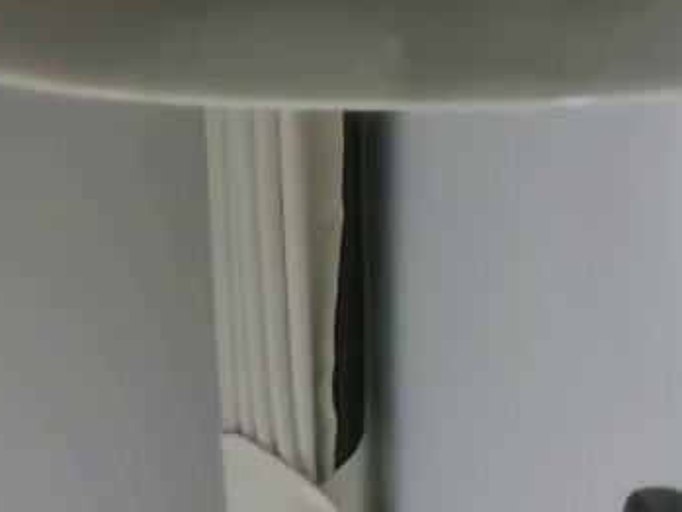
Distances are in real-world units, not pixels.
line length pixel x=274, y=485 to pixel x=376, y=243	301 mm
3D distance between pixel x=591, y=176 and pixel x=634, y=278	74 mm
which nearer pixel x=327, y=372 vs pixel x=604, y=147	pixel x=604, y=147
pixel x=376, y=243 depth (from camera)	1212 mm
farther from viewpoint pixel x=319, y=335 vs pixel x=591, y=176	pixel x=319, y=335
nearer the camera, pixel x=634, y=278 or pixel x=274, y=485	pixel x=634, y=278
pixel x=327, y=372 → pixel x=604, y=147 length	548 mm
